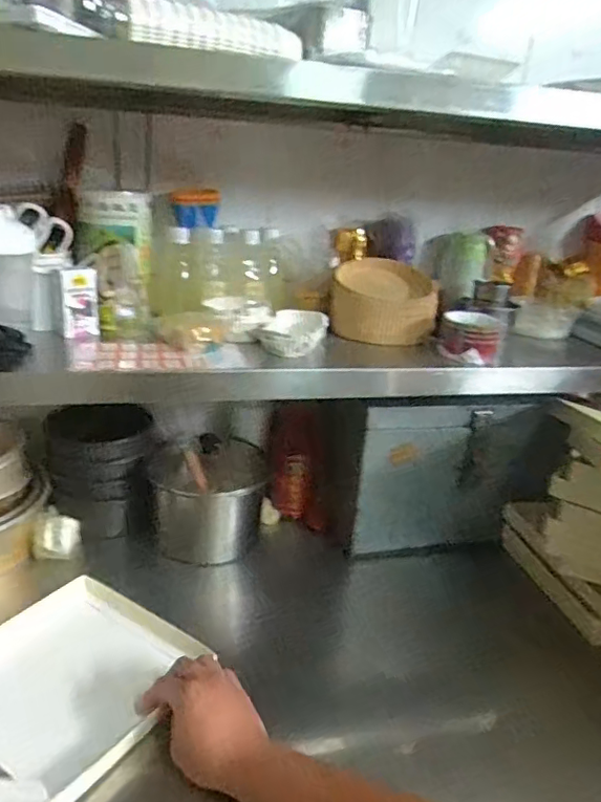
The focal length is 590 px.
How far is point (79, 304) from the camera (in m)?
0.76
